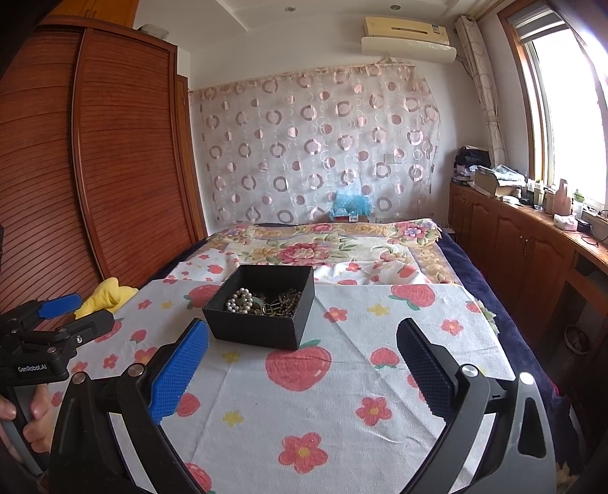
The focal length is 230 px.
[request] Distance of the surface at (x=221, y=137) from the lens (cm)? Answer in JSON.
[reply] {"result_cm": 197.5}
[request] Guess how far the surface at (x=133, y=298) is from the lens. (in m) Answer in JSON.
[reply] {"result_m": 0.421}
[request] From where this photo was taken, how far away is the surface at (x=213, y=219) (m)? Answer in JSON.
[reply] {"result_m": 2.355}
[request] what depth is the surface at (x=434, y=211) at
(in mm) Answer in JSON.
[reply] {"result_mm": 1951}
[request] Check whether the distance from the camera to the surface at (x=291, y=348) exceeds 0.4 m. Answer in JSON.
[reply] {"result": false}
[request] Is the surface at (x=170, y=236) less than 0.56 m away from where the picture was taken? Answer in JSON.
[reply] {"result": false}
